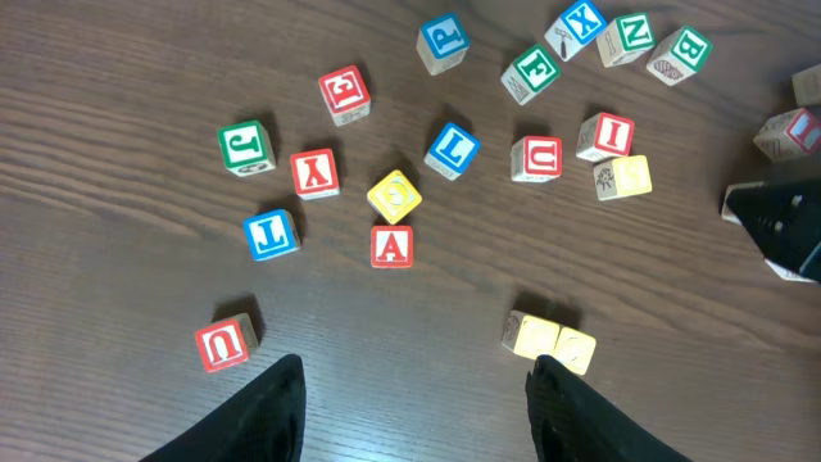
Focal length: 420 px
### To pick up the yellow block located at <394, 198>, how wide is it across? In cm, please. A rough figure will do.
3

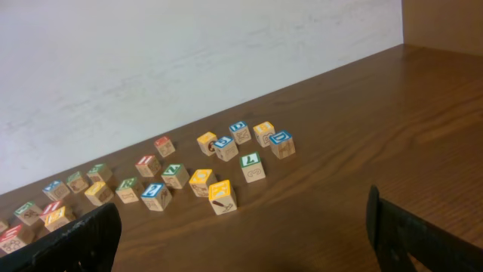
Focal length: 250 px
### To pick up the block located at <222, 197>, how wide is it across? In cm, please. A rough figure will do.
3

